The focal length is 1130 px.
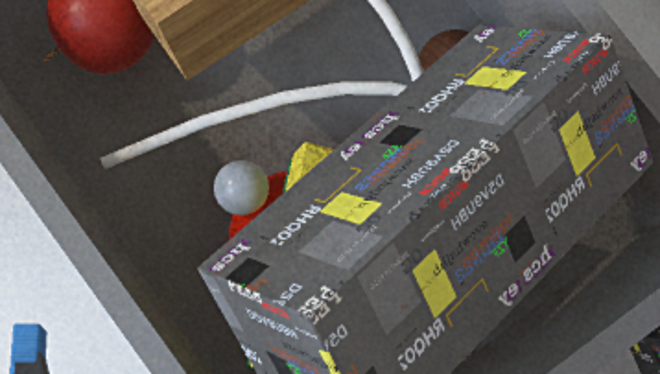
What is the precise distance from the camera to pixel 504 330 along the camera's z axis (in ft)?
2.067

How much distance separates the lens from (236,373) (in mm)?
616

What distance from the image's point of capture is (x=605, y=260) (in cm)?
62.4

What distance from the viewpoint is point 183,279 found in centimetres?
61.5

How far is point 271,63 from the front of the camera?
62.4cm

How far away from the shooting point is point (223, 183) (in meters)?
0.546

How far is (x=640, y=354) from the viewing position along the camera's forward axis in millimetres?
625

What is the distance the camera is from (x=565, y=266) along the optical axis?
0.635 m
